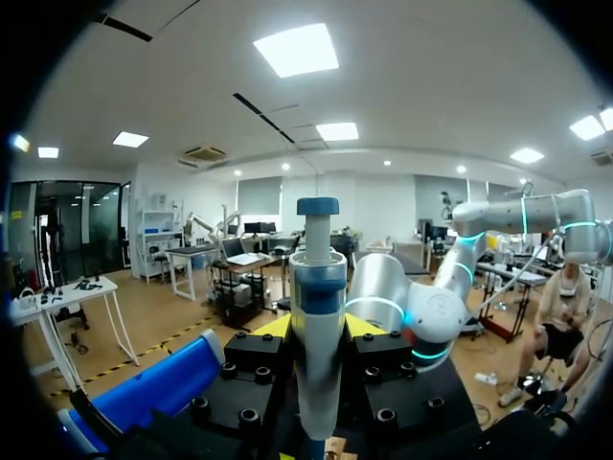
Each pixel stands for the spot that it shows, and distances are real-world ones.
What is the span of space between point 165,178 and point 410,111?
16.659ft

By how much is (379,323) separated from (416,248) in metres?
5.199

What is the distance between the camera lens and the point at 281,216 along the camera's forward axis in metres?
5.804

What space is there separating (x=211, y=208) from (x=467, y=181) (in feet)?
24.514

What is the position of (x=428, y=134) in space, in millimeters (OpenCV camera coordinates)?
(1813, -1686, 2596)

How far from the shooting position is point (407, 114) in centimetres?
213.1

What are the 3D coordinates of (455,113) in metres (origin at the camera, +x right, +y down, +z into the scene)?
(1.783, -1.609, 1.765)

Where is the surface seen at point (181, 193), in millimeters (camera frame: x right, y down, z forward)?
(-3380, -1161, 4214)

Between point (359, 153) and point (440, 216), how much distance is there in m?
2.916

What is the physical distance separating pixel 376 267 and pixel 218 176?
5.936 metres

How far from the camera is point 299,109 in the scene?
2.243 metres

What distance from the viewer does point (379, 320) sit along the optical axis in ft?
0.803

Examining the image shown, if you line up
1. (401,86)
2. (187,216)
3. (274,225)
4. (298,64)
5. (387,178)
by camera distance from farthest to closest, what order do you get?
(274,225) > (387,178) > (187,216) > (401,86) > (298,64)

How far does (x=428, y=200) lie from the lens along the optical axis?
482.4 centimetres

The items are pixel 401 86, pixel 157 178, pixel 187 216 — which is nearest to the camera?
pixel 401 86

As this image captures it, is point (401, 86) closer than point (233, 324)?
Yes

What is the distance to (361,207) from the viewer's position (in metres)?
5.222

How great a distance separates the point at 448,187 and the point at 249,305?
18.234ft

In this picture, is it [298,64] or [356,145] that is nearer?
[298,64]

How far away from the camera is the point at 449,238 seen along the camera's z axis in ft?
14.931

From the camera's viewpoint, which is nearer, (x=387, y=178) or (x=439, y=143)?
(x=439, y=143)

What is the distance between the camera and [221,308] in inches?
95.16

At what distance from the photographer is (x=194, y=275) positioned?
387.4cm
